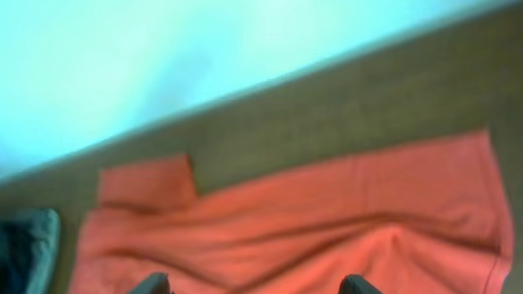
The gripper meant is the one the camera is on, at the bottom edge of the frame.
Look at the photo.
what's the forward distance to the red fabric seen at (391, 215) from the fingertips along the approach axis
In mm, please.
Approx. 328 mm.
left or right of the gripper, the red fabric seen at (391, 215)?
Right.
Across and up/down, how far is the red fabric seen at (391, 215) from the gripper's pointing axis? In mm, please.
175 mm right, 193 mm down.
